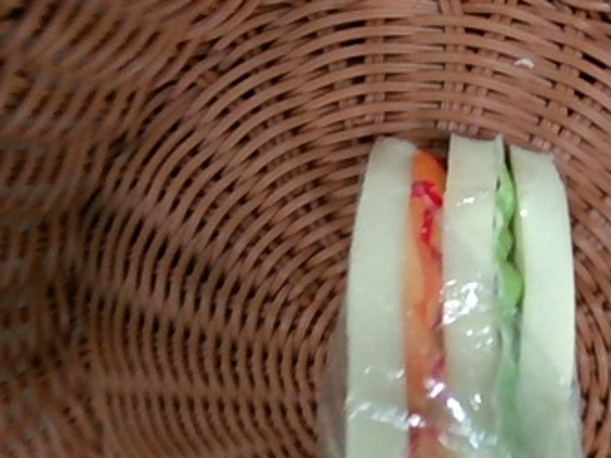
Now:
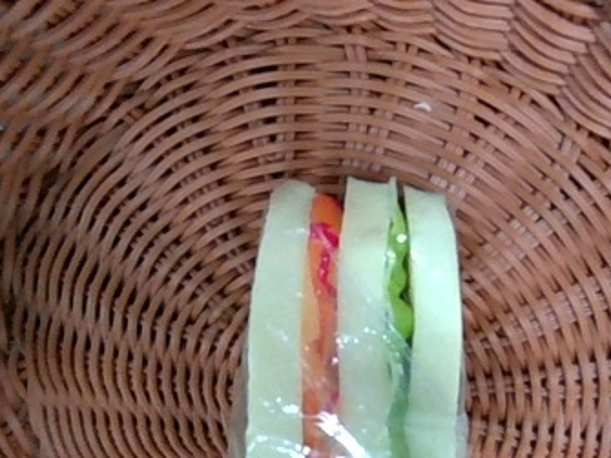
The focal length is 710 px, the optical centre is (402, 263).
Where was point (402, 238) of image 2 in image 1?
[509, 198]
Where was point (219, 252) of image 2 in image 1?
[301, 224]
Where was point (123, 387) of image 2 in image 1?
[194, 370]
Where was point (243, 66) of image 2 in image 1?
[328, 22]
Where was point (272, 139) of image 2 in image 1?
[360, 100]
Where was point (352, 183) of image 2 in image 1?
[456, 140]
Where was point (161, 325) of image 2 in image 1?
[237, 303]
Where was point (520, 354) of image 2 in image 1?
out of view
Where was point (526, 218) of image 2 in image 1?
out of view
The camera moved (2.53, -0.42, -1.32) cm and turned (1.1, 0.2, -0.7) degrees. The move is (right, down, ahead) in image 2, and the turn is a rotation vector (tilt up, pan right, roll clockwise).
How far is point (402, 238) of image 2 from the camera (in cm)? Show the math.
Same point in image 1: (509, 198)
Lens distortion: small
Without the rotation = (509, 198) rotated by (-1.1, -0.2, 0.7) degrees = (507, 213)
Parallax in x = 507 − 402 = 105 px
Pixels from centre = 507 − 402 = 105 px
Depth = (focal length × move right − pixels from centre × move ahead) / parallax = (710 × 2.53 − 105 × (-1.32)) / 105 = (1796.3 − (-138.6)) / 105 = 1934.9 / 105 = 18.4 cm
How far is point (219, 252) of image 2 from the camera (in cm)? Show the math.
Same point in image 1: (301, 224)
Lens distortion: small
Without the rotation = (301, 224) rotated by (-1.1, -0.2, 0.7) degrees = (299, 236)
Parallax in x = 299 − 219 = 80 px
Pixels from centre = 299 − 402 = -103 px
Depth = (focal length × move right − pixels from centre × move ahead) / parallax = (710 × 2.53 − (-103) × (-1.32)) / 80 = (1796.3 − 135.96) / 80 = 1660.34 / 80 = 20.8 cm
